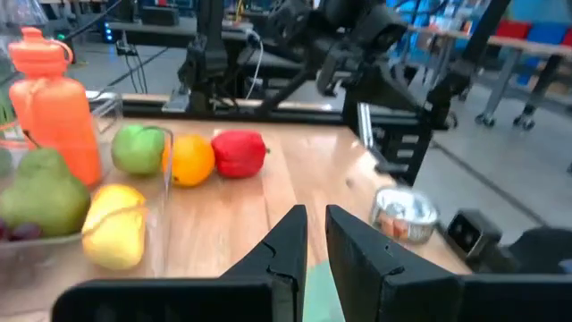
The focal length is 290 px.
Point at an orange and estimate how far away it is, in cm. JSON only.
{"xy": [193, 153], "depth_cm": 40.6}
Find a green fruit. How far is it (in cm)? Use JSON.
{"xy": [138, 146], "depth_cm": 39.7}
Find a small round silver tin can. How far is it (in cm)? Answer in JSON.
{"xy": [404, 217], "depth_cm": 36.7}
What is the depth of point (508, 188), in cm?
236.7
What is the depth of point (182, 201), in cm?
40.2
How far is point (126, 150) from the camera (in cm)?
39.7
